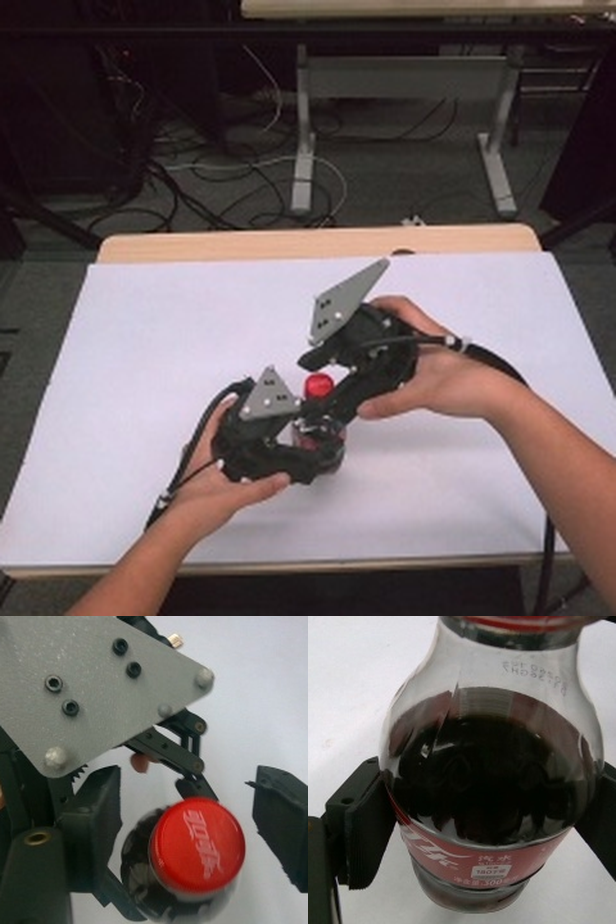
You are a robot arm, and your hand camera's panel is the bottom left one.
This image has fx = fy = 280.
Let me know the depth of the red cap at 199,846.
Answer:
~8 centimeters
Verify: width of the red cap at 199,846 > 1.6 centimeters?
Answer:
yes
